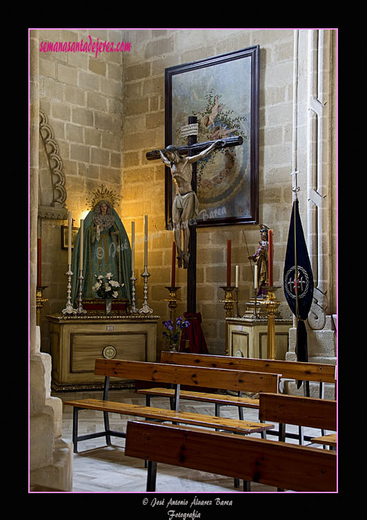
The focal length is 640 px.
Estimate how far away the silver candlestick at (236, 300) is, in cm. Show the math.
Edges: (235, 286), (237, 317)
Real size: about 37.0 cm
Apparent size = sqrt((237 - 235)^2 + (317 - 286)^2) = 31 px
Depth = focal length * real size / apparent size = 640 * 37.0 / 31 = 763.9 cm
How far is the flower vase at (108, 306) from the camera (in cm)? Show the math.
Edges: (108, 298), (108, 315)
Real size: about 19.8 cm
Apparent size = 315 - 298 = 17 px
Depth = focal length * real size / apparent size = 640 * 19.8 / 17 = 745.4 cm
